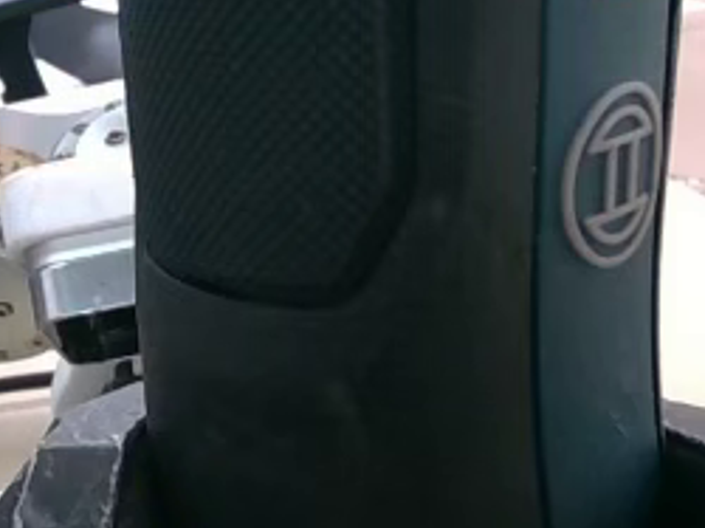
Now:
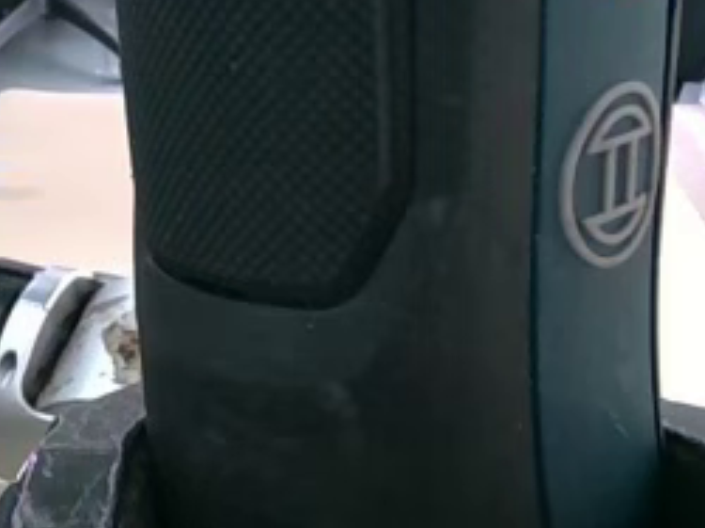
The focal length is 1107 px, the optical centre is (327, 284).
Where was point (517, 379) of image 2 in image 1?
on the gripper
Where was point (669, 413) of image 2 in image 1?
on the gripper
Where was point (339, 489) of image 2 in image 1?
on the gripper
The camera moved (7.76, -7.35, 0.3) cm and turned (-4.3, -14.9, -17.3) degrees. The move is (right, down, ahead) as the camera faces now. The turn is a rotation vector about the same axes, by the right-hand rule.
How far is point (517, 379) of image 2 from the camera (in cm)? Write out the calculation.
Same point in image 1: it moves with the camera, so can't triangulate
Estimated depth ≈ 6.8 cm
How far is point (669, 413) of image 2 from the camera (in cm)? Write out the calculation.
Same point in image 1: it moves with the camera, so can't triangulate
Estimated depth ≈ 8.5 cm
